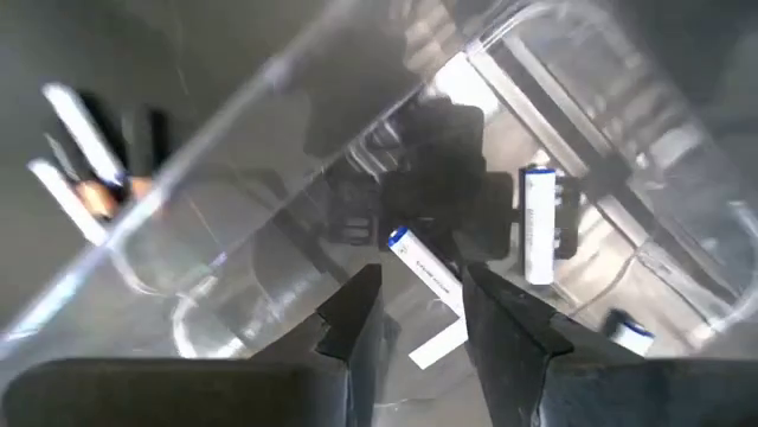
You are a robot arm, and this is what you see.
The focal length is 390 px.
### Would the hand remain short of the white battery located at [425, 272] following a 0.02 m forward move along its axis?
Yes.

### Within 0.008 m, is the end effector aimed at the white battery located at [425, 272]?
No.

